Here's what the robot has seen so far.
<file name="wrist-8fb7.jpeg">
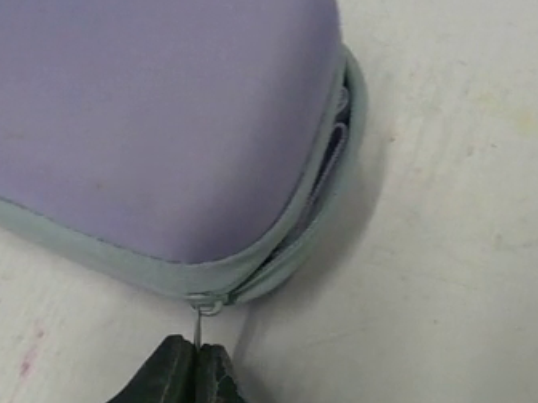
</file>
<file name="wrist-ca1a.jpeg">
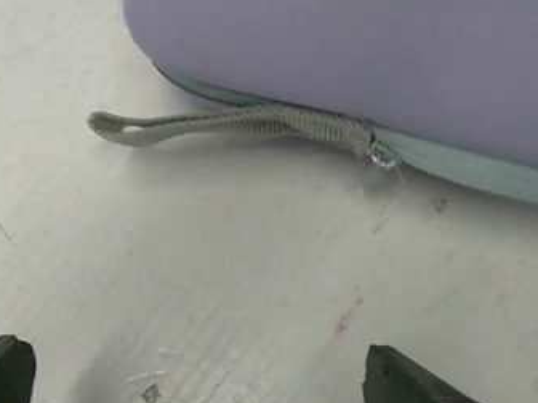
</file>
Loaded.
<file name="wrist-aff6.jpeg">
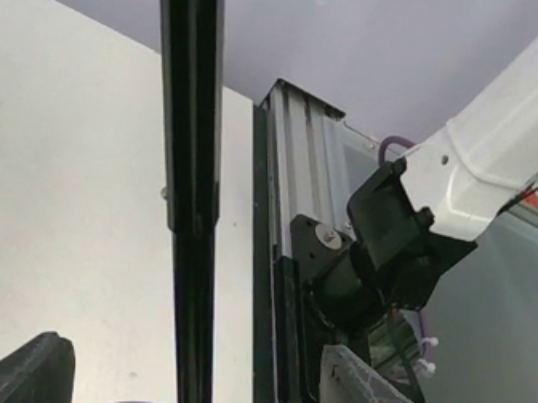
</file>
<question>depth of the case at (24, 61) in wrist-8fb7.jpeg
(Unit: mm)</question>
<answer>134 millimeters</answer>
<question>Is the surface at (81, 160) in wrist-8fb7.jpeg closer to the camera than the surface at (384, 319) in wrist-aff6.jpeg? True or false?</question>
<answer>true</answer>
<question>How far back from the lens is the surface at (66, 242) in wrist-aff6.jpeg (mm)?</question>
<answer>486 millimeters</answer>
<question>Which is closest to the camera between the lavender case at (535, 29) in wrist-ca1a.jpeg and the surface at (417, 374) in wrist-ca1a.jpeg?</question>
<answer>the surface at (417, 374) in wrist-ca1a.jpeg</answer>
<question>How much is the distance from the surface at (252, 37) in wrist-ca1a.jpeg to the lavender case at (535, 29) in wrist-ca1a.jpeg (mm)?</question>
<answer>60 millimeters</answer>
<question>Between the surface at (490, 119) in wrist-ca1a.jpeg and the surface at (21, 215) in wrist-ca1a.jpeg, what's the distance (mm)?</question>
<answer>128 millimeters</answer>
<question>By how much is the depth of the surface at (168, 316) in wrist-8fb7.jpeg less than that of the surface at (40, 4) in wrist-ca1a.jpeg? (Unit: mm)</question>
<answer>61 millimeters</answer>
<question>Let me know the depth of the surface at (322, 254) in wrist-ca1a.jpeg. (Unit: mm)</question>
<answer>192 millimeters</answer>
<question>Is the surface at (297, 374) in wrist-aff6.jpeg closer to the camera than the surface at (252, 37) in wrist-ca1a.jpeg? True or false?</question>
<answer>false</answer>
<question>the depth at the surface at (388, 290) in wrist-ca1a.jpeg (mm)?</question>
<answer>188 millimeters</answer>
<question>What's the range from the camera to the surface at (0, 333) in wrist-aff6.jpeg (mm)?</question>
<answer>409 millimeters</answer>
